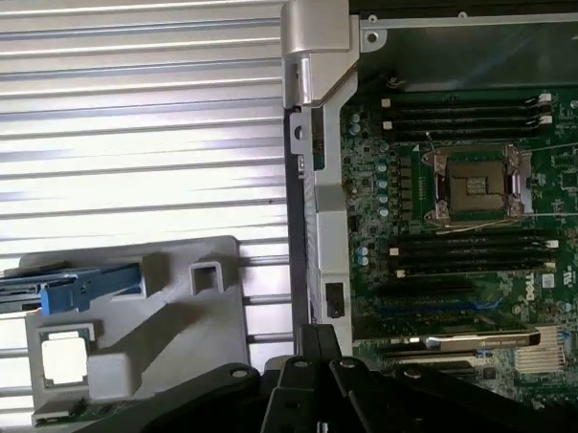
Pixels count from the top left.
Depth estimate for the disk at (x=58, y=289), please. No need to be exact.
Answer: approx. 22 cm
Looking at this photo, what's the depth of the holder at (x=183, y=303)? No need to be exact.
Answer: approx. 37 cm
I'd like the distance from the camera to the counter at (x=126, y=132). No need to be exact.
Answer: approx. 38 cm
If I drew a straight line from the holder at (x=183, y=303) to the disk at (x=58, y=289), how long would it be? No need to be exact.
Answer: approx. 16 cm
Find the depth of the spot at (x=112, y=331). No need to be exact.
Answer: approx. 37 cm
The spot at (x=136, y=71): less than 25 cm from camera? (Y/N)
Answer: N
